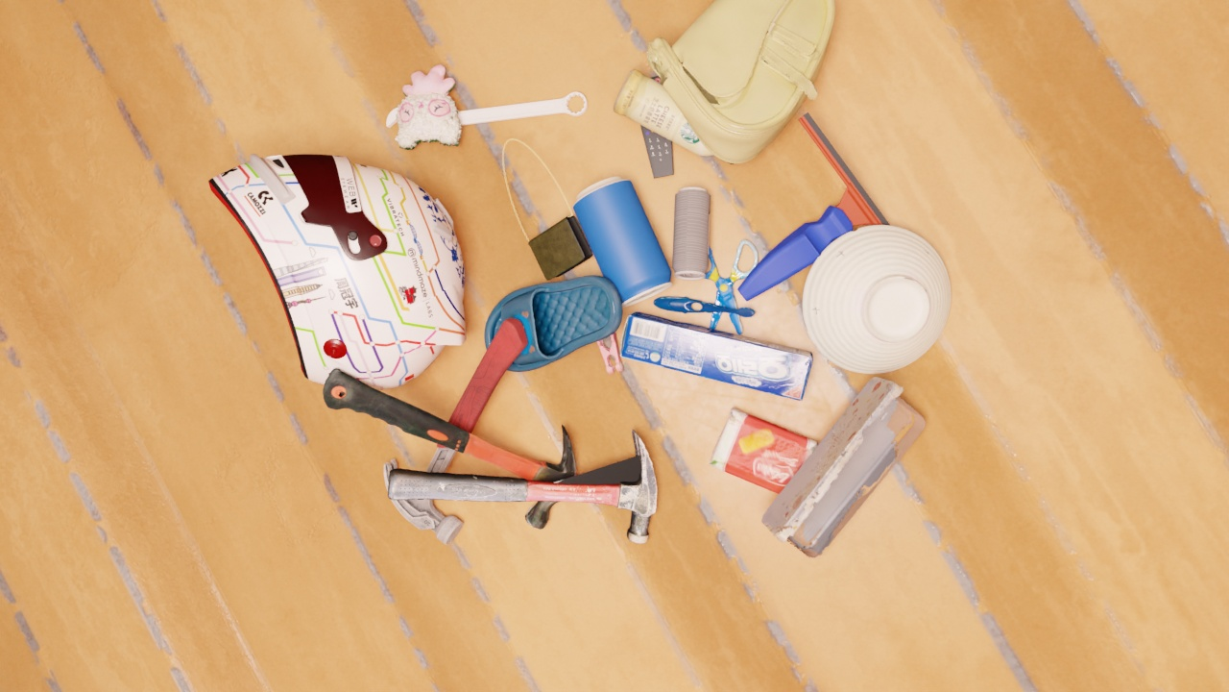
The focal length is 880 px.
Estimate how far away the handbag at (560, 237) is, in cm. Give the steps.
Endpoints: (505, 141), (573, 269)
True size ≈ 18.2 cm
Size in the image = √((573 - 505)² + (269 - 141)²) = 145 px
Distance from the camera = focal length × true size / size in the image = 880 × 18.2 / 145 = 110.5 cm
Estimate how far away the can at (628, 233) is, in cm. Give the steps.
Endpoints: (597, 183), (647, 296)
True size ≈ 15.2 cm
Size in the image = √((647 - 597)² + (296 - 183)²) = 124 px
Distance from the camera = focal length × true size / size in the image = 880 × 15.2 / 124 = 107.9 cm
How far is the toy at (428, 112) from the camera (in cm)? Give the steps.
Endpoints: (439, 64), (439, 143)
True size ≈ 10.1 cm
Size in the image = 143 - 64 = 79 px
Distance from the camera = focal length × true size / size in the image = 880 × 10.1 / 79 = 112.5 cm
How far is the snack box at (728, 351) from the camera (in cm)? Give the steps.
Endpoints: (623, 333), (809, 377)
True size ≈ 23.1 cm
Size in the image = √((809 - 623)² + (377 - 333)²) = 191 px
Distance from the camera = focal length × true size / size in the image = 880 × 23.1 / 191 = 106.4 cm
